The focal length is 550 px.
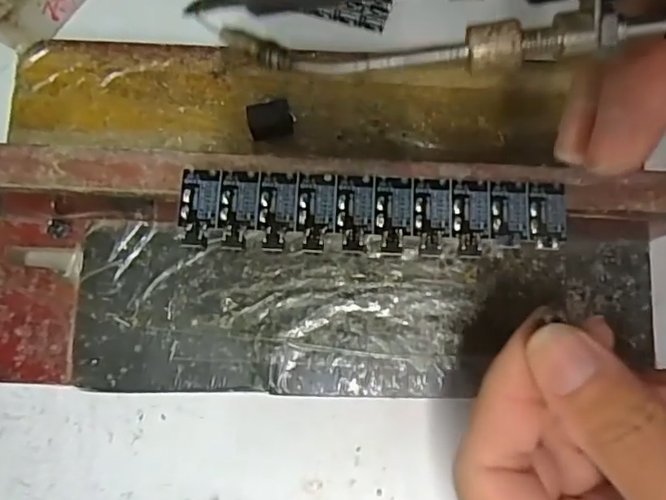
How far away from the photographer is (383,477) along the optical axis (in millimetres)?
196

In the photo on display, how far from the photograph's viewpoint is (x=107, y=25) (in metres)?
0.228

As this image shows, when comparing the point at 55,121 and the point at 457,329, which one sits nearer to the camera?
the point at 457,329

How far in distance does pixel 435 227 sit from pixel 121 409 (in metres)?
0.133

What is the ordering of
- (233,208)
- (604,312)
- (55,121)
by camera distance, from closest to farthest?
(233,208) → (604,312) → (55,121)

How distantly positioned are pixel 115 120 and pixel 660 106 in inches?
7.07

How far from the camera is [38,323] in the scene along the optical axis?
0.197 metres

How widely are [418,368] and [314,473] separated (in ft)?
0.176

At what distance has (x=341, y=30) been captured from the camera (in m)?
0.226

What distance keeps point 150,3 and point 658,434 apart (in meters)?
0.235

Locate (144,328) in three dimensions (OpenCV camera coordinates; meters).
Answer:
(-0.065, 0.027, 0.194)

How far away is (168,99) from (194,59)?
0.019 meters

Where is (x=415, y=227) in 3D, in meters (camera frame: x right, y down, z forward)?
(0.023, -0.006, 0.152)

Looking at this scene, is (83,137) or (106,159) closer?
(106,159)

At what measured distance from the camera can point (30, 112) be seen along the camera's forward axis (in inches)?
8.31

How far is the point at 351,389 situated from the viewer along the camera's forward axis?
188 mm

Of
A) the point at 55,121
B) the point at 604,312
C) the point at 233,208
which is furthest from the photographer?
the point at 55,121

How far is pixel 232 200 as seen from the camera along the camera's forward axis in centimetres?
15.5

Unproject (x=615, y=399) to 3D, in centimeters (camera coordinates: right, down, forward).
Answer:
(6.7, 3.5, 12.6)

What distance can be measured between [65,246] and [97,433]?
6.8 centimetres

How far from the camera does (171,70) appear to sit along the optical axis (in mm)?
211

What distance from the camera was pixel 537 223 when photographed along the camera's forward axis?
5.94 inches

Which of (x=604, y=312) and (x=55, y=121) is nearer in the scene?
(x=604, y=312)
